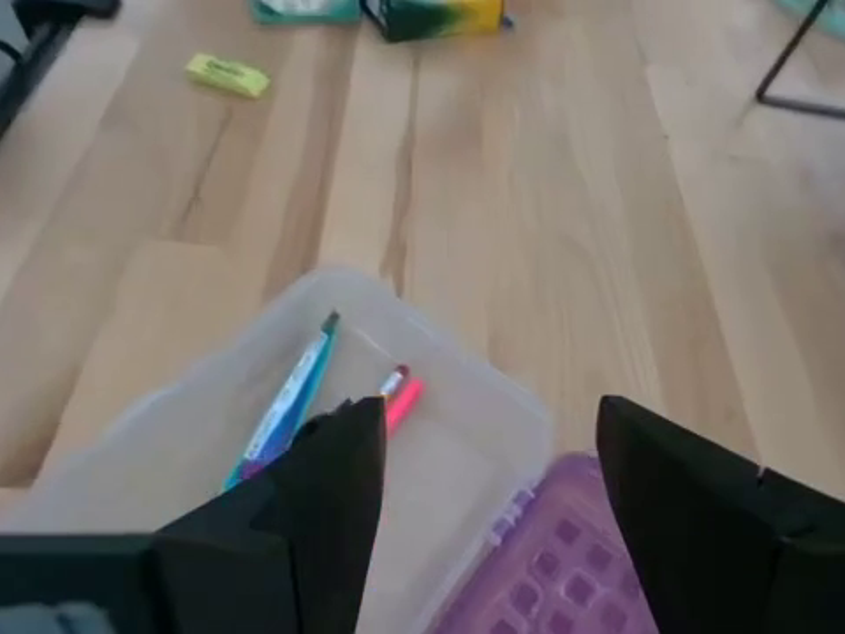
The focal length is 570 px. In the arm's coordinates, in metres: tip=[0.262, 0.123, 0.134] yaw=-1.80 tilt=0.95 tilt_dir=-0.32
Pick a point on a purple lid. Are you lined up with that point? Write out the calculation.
Purple lid: pixel (551, 583)
Where the gripper would land if lowered straight down: (414, 562)
Offset right in the picture ≈ 0.056 m
Offset up in the picture ≈ -0.007 m
Picture right, in the arm's axes = (cos(yaw), sin(yaw)) = (cos(-1.80), sin(-1.80)) = (-0.227, -0.974)
Picture up, in the arm's axes = (-sin(yaw), cos(yaw)) = (0.974, -0.227)
Move = offset right * picture right + offset up * picture up = 0.056 * (-0.227, -0.974) + (-0.007) * (0.974, -0.227) = (-0.020, -0.053) m
Target = tip + move = (0.262, 0.123) + (-0.020, -0.053) = (0.242, 0.070) m
Length of the move = sqrt((-0.020)^2 + (-0.053)^2) = 0.057 m
Lined up (within 0.02 m)? 0.057 >= 0.02, so no
